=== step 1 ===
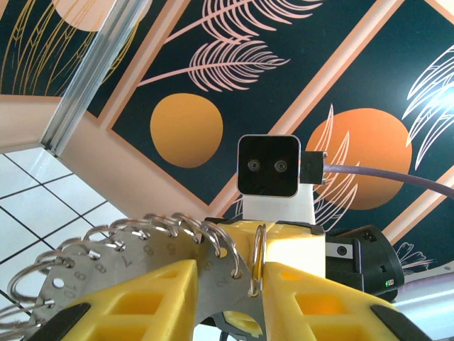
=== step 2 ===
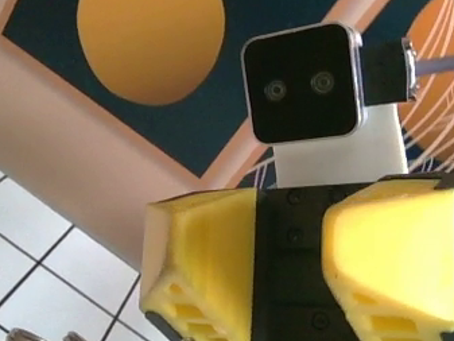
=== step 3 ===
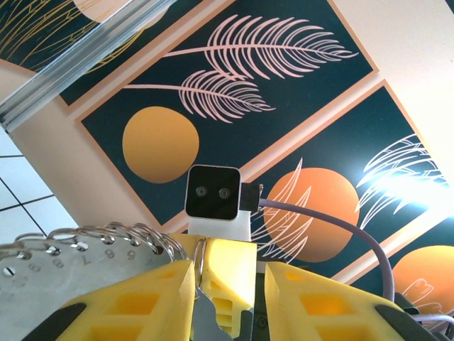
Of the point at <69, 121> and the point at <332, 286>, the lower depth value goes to the point at <332, 286>.
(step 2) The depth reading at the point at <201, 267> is 5.6 inches.
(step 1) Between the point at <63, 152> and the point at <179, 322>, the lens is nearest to the point at <179, 322>.
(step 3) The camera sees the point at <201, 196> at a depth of 8.7 inches.
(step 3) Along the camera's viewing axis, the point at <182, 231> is 26.6 inches out.
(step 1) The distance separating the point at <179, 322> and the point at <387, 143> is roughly 25.8 inches.
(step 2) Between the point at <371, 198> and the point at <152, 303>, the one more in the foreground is the point at <371, 198>.
